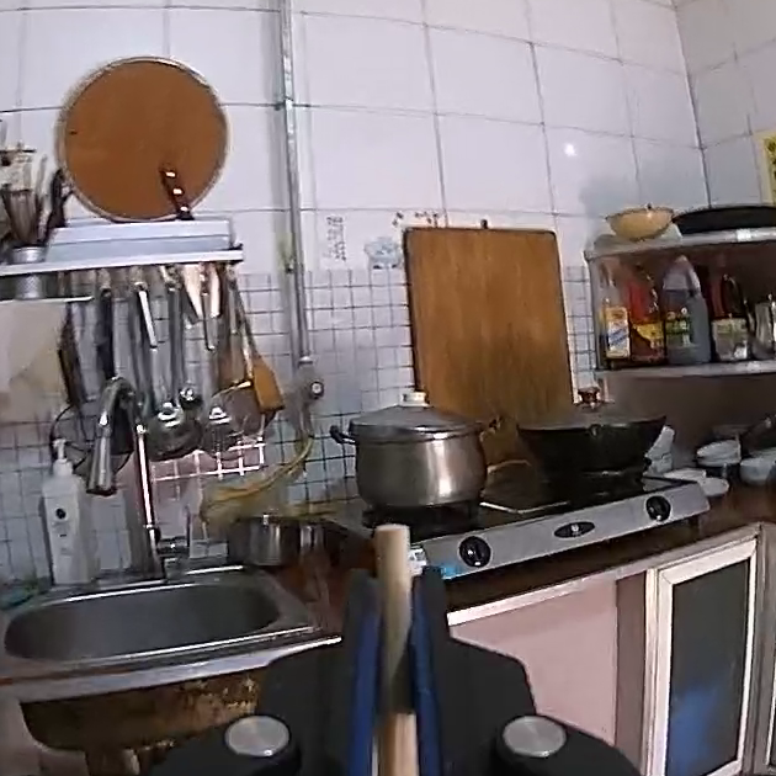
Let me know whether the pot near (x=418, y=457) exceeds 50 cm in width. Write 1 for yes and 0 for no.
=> 0
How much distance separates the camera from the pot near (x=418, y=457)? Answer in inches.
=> 52.5 in
